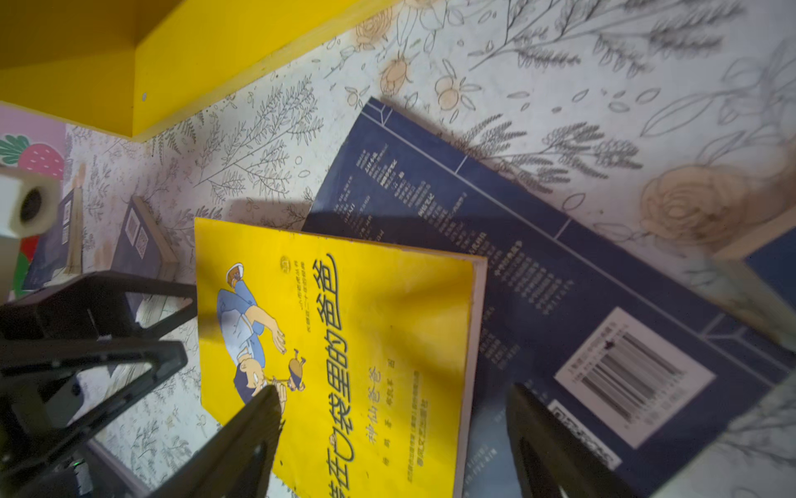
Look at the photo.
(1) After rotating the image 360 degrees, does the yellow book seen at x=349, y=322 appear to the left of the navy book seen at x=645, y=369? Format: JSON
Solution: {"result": "yes"}
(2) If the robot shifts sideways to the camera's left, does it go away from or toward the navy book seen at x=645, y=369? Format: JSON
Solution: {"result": "away from"}
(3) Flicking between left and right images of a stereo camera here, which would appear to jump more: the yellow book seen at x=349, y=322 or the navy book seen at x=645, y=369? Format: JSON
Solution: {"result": "the navy book"}
